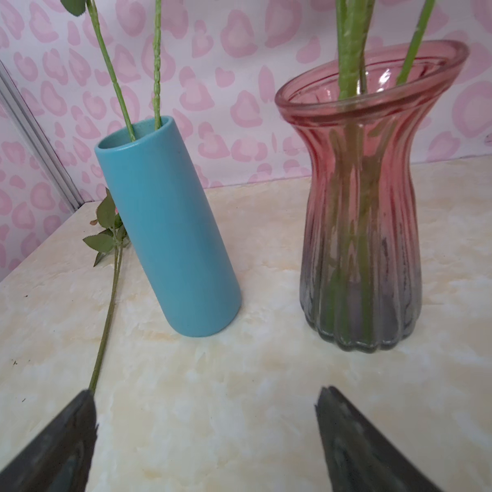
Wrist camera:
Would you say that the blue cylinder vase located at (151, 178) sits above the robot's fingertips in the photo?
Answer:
Yes.
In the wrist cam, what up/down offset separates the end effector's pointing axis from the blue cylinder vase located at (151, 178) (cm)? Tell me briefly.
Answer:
Roughly 3.4 cm up.
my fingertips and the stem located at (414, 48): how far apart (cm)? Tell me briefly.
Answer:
The gap is 21.4 cm.
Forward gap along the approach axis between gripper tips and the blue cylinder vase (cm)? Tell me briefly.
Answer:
About 15.8 cm, forward only.
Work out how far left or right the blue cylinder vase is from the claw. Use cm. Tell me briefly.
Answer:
Roughly 4.0 cm left.
